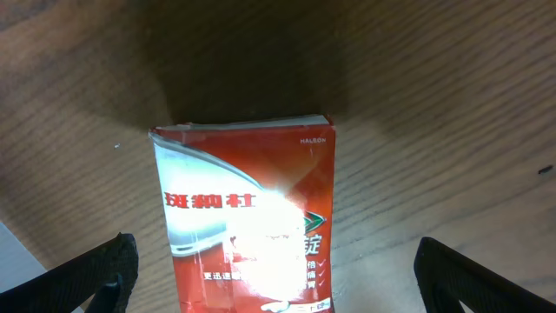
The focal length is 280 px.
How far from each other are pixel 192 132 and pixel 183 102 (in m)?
0.031

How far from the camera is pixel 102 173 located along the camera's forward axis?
5.51 inches

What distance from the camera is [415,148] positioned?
5.38 inches

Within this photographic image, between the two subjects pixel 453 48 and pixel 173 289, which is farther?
pixel 173 289

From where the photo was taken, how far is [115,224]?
14.9 cm

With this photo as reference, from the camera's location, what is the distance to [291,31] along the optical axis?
0.396ft

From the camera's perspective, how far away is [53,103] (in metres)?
0.129

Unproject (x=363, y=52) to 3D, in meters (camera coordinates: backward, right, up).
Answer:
(-0.123, 0.039, 0.045)

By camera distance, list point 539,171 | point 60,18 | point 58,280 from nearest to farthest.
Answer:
point 58,280 < point 60,18 < point 539,171

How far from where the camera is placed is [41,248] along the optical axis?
0.503ft

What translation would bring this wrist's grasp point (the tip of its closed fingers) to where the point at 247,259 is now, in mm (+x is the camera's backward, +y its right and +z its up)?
(-21, -11, -8)

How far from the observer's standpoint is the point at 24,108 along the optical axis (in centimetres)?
13.0

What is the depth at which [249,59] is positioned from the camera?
12.4cm

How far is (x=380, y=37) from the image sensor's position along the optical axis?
12.1cm

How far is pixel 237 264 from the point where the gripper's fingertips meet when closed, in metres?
0.028

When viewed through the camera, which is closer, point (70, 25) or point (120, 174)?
point (70, 25)

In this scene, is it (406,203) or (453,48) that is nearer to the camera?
(453,48)

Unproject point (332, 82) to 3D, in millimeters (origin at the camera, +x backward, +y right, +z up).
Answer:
(-127, 26, 33)

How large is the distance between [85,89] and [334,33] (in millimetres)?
115

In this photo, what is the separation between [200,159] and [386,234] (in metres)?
0.107

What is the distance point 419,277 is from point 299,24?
10.7 centimetres

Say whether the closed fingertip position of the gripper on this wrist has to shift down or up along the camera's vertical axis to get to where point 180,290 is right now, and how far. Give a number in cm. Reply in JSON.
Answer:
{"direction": "down", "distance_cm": 2.5}

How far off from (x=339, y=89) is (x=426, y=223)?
8.7 cm

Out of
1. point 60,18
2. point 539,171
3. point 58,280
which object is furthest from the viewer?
point 539,171

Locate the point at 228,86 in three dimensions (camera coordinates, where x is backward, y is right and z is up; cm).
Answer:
(-12.7, -2.1, 3.1)

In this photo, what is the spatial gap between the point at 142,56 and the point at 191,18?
28 mm

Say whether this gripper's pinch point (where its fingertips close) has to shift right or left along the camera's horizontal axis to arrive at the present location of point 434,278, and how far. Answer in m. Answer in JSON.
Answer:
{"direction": "right", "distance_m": 0.048}
